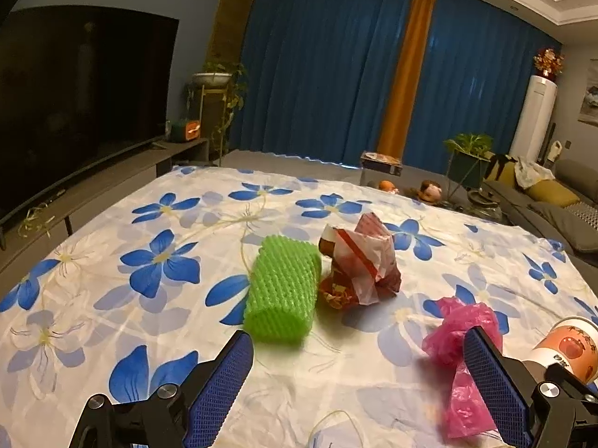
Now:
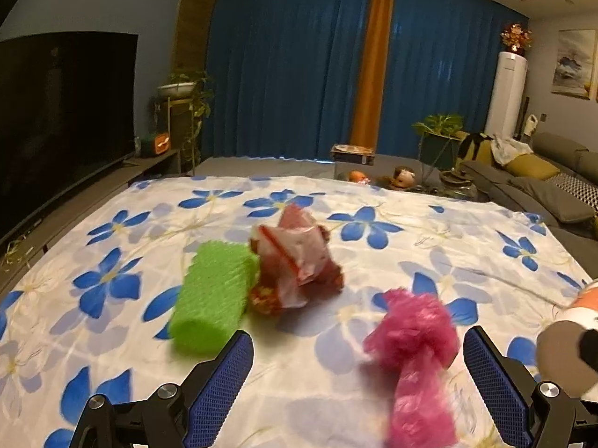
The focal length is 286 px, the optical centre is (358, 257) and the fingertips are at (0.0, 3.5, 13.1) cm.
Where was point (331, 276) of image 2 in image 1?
[393, 280]
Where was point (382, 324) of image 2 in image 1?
[443, 325]
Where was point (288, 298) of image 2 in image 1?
[364, 296]
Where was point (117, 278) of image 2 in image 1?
[172, 260]
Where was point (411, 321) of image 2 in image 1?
[471, 324]
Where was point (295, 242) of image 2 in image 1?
[374, 248]
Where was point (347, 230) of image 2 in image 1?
[396, 240]
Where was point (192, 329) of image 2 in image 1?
[265, 318]
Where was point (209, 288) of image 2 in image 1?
[287, 280]
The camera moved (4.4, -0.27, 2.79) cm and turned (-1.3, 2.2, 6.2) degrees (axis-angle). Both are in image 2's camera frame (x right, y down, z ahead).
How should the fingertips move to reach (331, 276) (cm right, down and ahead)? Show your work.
Same point in image 1: (393, 280)
Lens distortion: small
Without the rotation = (393, 280) rotated by (1.3, -2.2, -6.2) degrees = (384, 270)
Disparity in x = 384 - 331 = 53 px
Pixels from centre = 384 - 358 = 26 px
Depth = (focal length * move right - pixels from centre * move ahead) / disparity = (286 * 4.4 - 26 * 2.79) / 53 = (1258.4 - 72.54) / 53 = 1185.86 / 53 = 22.4 cm
Right of the camera = (x - centre x) * depth / focal length = (331 - 358) * 22.4 / 286 = -2.1 cm
Down from the camera = (y - centre y) * depth / focal length = (276 - 257) * 22.4 / 286 = 1.5 cm
Offset = (right, down, depth) - fingertips = (-2.1, 1.5, 22.4) - (0.0, 3.5, 13.1) = (-2.1, -2.0, 9.3) cm
Would the fingertips close on that exact spot? no
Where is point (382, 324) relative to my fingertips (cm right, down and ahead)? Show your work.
Same point in image 1: (443, 325)
Lens distortion: too large to triangulate
Depth ≈ 17.0 cm
Right of the camera = (x - centre x) * depth / focal length = (382 - 358) * 17.0 / 286 = 1.4 cm
Down from the camera = (y - centre y) * depth / focal length = (324 - 257) * 17.0 / 286 = 4.0 cm
Offset = (right, down, depth) - fingertips = (1.4, 4.0, 17.0) - (0.0, 3.5, 13.1) = (1.4, 0.5, 3.9) cm
Would the fingertips close on that exact spot? no
